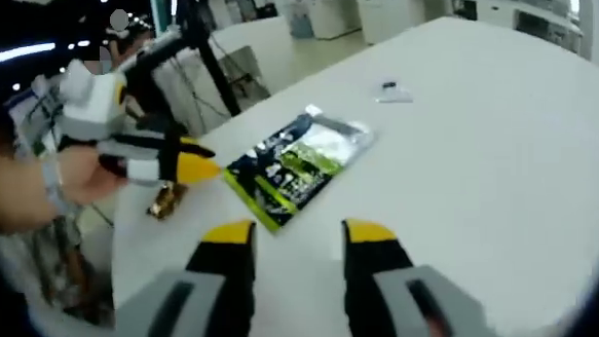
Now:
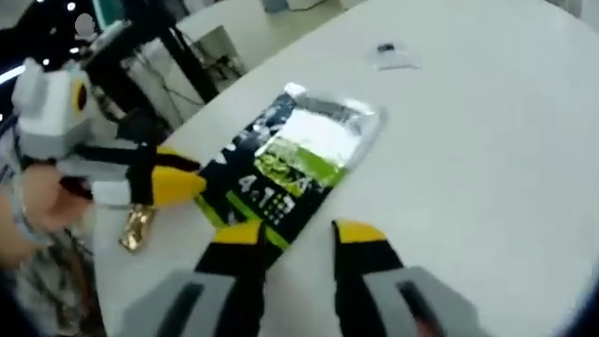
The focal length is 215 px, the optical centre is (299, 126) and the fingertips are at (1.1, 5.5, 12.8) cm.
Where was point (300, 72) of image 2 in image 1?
[317, 98]
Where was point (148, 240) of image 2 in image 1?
[176, 211]
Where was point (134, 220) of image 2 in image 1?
[167, 193]
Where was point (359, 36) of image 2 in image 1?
[371, 73]
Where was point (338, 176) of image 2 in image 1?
[338, 170]
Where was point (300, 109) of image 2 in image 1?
[317, 124]
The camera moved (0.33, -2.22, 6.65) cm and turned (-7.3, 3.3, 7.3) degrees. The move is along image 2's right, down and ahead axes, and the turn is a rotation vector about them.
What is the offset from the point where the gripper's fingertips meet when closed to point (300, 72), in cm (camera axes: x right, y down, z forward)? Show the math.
Match in image 1: (317, 98)
Lens distortion: small
With the camera's turn undone = (317, 98) rotated by (7.3, -3.3, -7.3) degrees = (299, 68)
Shift in y = 68 - 72 = -4 px, too small to triangulate
Estimated depth: about 26.6 cm
Right of the camera = (x - centre x) * depth / focal length = (300 - 299) * 26.6 / 215 = 0.1 cm
Down from the camera = (y - centre y) * depth / focal length = (72 - 126) * 26.6 / 215 = -6.7 cm
Offset = (right, down, depth) - fingertips = (0.1, -6.7, 26.6) - (1.1, 5.5, 12.8) = (-1.0, -12.2, 13.8) cm
Would closing now pinch that exact spot? no
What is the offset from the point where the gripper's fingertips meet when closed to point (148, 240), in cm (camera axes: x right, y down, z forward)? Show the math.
Match in image 1: (176, 211)
Lens distortion: too large to triangulate
Estimated depth: about 15.3 cm
Right of the camera: about -15.2 cm
Down from the camera: about 11.6 cm
Offset = (right, down, depth) - fingertips = (-15.2, 11.6, 15.3) - (1.1, 5.5, 12.8) = (-16.3, 6.1, 2.5) cm
Would closing now pinch that exact spot? no
